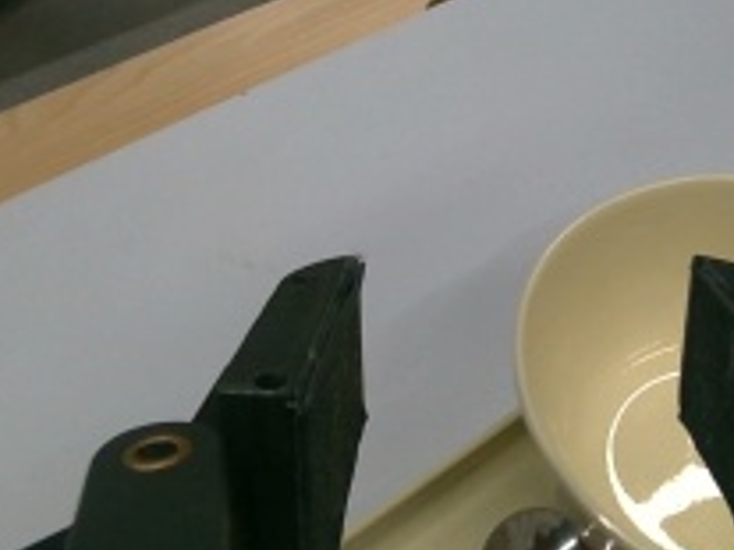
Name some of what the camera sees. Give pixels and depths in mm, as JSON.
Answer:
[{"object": "bowl", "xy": [632, 317], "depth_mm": 225}]

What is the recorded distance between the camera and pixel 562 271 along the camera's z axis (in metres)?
0.196

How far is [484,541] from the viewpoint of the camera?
0.695ft

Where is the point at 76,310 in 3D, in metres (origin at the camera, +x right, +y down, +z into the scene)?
(-0.104, 0.013, 0.287)

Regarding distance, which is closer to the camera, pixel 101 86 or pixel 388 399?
pixel 388 399

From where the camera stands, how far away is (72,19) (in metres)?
1.562

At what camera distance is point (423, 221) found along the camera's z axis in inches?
11.72

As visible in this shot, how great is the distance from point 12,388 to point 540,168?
0.689 feet

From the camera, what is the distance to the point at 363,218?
302 millimetres

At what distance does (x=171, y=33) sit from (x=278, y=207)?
1.302 m

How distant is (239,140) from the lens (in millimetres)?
340

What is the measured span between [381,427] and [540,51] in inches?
8.33

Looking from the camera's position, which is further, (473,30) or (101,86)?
(101,86)

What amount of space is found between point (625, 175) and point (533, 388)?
15.9cm

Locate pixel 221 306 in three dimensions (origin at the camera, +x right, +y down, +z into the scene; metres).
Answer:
(-0.051, 0.011, 0.281)

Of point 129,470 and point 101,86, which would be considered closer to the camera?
point 129,470

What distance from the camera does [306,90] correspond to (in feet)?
1.176

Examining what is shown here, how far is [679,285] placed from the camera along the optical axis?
0.732 ft
